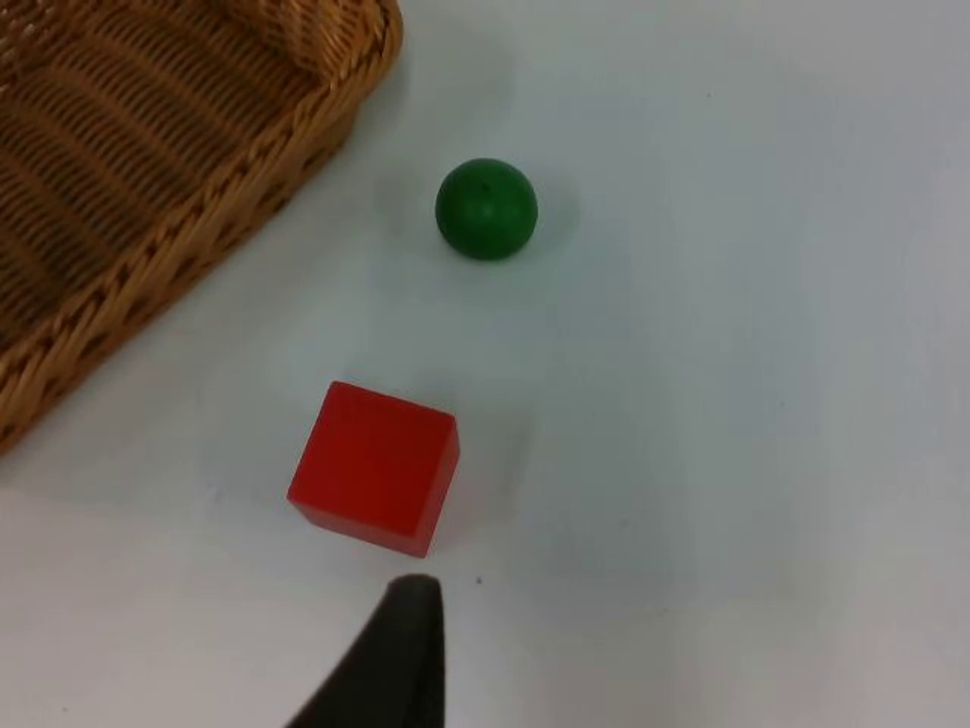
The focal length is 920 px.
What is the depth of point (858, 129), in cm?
44.6
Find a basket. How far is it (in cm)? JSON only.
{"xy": [167, 122], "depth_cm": 42.9}
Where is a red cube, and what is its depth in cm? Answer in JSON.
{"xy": [379, 461], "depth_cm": 33.8}
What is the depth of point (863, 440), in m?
0.391
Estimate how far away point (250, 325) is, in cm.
41.2
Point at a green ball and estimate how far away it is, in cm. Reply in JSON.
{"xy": [487, 208], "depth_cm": 39.0}
